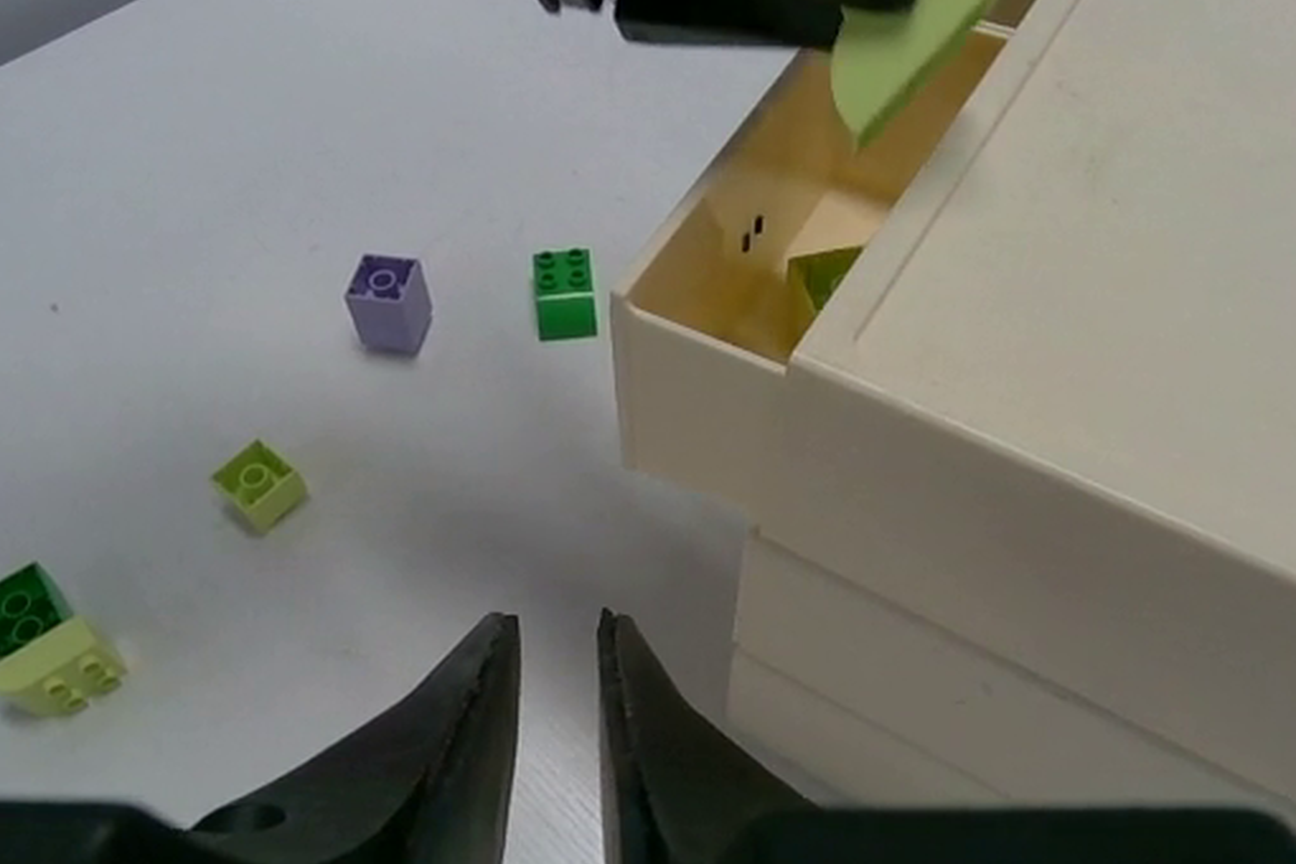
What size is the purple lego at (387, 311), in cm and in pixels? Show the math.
Real span ≈ 4.9 cm
Endpoints: (383, 352), (394, 258)
Span in the image = √((394 − 383)² + (352 − 258)²) = 95 px
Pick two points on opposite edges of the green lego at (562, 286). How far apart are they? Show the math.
Real span ≈ 4.9 cm
Endpoints: (559, 253), (569, 339)
Span in the image = √((569 − 559)² + (339 − 253)²) = 87 px
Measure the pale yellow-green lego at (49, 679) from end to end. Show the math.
Real span ≈ 4.6 cm
Endpoints: (10, 703), (106, 645)
Span in the image = √((106 − 10)² + (703 − 645)²) = 112 px
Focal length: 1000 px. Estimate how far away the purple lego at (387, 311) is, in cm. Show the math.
Depth = focal length × real span ÷ span in the image = 1000 × 4.9 ÷ 95 = 51.6 cm
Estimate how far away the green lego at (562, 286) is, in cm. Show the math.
Depth = focal length × real span ÷ span in the image = 1000 × 4.9 ÷ 87 = 56.3 cm
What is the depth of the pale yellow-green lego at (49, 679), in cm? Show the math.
Depth = focal length × real span ÷ span in the image = 1000 × 4.6 ÷ 112 = 41.1 cm
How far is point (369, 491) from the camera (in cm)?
49.8
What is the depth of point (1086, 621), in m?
0.230
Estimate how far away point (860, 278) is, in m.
0.234
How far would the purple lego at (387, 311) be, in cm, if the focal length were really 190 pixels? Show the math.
Depth = focal length × real span ÷ span in the image = 190 × 4.9 ÷ 95 = 9.8 cm
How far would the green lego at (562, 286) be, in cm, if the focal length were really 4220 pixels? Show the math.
Depth = focal length × real span ÷ span in the image = 4220 × 4.9 ÷ 87 = 237.7 cm
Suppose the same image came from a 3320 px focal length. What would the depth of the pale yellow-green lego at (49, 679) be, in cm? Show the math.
Depth = focal length × real span ÷ span in the image = 3320 × 4.6 ÷ 112 = 136.4 cm
